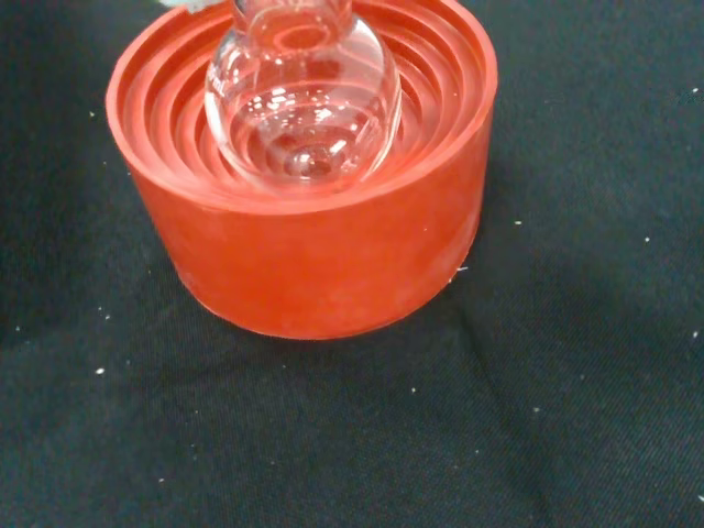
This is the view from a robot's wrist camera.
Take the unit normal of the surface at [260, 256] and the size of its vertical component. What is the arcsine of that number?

1 deg

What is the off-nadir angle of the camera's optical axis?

38 deg

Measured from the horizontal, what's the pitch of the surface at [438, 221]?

90 deg

